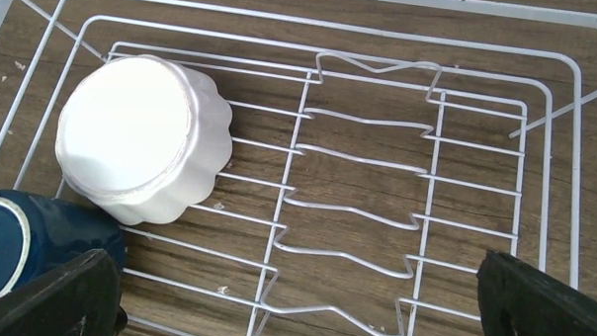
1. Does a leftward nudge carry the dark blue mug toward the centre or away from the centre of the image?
Away from the centre.
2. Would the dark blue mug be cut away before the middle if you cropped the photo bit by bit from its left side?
Yes.
